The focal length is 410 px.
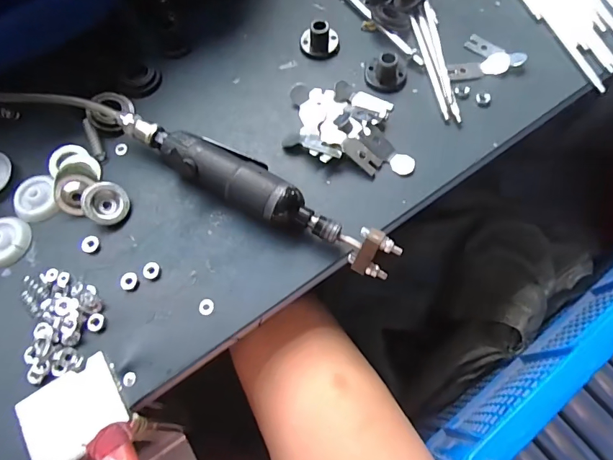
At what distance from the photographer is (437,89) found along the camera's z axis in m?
0.424

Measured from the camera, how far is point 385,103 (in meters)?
0.422

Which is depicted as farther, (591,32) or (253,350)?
(591,32)

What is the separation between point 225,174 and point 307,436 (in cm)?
24.0

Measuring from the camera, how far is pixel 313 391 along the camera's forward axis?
37.0cm

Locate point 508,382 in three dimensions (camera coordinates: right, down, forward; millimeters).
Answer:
(271, 205, 562)

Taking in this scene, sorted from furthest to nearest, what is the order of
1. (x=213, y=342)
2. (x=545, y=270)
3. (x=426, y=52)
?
(x=545, y=270) → (x=426, y=52) → (x=213, y=342)

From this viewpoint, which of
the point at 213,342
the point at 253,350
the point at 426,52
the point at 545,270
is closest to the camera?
the point at 213,342

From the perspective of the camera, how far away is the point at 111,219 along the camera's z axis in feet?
1.215

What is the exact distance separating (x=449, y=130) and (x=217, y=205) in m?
0.240

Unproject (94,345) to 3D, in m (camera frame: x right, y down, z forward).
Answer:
(-0.178, 0.097, 0.337)

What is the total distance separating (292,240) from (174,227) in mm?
110

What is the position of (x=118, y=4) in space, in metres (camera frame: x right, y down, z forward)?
(-0.208, -0.249, 0.444)

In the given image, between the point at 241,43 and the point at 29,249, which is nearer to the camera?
the point at 29,249

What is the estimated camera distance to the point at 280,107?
16.76 inches

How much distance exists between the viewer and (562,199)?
1004 mm

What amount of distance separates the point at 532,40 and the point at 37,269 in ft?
1.810

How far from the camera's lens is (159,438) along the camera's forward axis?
0.408 m

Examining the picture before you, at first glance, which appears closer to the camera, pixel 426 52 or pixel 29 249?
pixel 29 249

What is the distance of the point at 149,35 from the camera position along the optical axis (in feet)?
1.481

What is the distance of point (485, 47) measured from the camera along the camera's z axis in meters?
0.447

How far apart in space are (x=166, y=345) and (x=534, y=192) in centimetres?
97.8

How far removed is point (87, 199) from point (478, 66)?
0.411m
